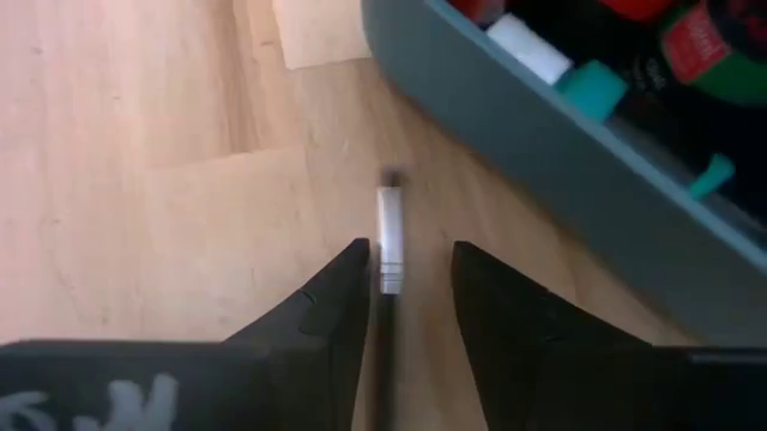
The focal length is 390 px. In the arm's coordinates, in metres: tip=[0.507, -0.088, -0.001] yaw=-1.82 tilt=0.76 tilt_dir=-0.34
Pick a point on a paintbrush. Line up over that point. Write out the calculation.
Paintbrush: pixel (390, 241)
Going straight down, the gripper lands at: (416, 284)
Offset right in the picture ≈ -0.007 m
Offset up in the picture ≈ 0.013 m
Picture right, in the arm's axes = (cos(yaw), sin(yaw)) = (cos(-1.82), sin(-1.82)) = (-0.247, -0.969)
Picture up, in the arm's axes = (-sin(yaw), cos(yaw)) = (0.969, -0.247)
Move = offset right × picture right + offset up × picture up = -0.007 × (-0.247, -0.969) + 0.013 × (0.969, -0.247) = (0.014, 0.004) m
Target = tip + move = (0.507, -0.088) + (0.014, 0.004) = (0.521, -0.084) m
Distance to move = √(0.014² + 0.004²) = 0.015 m
Lined up before moving (within 0.02 m)? 0.015 < 0.02, so yes
